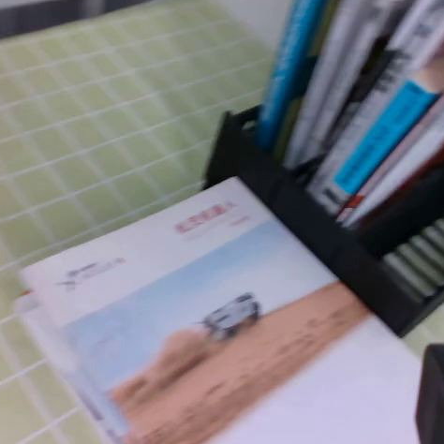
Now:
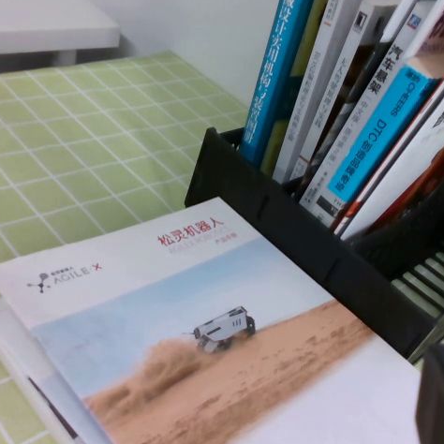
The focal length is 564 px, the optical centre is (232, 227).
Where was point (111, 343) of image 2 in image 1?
[131, 335]
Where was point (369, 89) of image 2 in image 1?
[377, 90]
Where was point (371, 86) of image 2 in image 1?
[378, 88]
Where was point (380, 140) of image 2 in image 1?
[382, 144]
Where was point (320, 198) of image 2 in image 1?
[326, 188]
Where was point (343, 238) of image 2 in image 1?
[346, 225]
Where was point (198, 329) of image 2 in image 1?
[208, 317]
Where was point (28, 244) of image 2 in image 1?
[62, 224]
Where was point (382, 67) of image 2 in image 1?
[390, 72]
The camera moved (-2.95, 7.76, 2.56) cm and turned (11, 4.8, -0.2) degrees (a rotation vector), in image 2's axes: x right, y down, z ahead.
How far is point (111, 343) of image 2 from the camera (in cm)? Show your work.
Same point in image 1: (131, 335)
Lens distortion: small
With the camera's turn undone = (131, 335) rotated by (-11, -4.8, 0.2) degrees = (73, 456)
Parallax in y = 456 - 343 = 113 px
Pixels from centre = 456 - 227 = 229 px
Depth = (focal length · move down - pixels from centre · move ahead) / parallax = (564 · 7.76 - 229 · 2.56) / 113 = (4376.64 - 586.24) / 113 = 3790.4 / 113 = 33.5 cm
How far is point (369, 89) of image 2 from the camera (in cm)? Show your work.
Same point in image 1: (377, 90)
Lens distortion: small
With the camera's turn undone = (377, 90) rotated by (-11, -4.8, 0.2) degrees = (325, 203)
Parallax in y = 203 - 89 = 114 px
Pixels from centre = 203 - 227 = -24 px
Depth = (focal length · move down - pixels from centre · move ahead) / parallax = (564 · 7.76 - (-24) · 2.56) / 114 = (4376.64 - (-61.44)) / 114 = 4438.08 / 114 = 38.9 cm
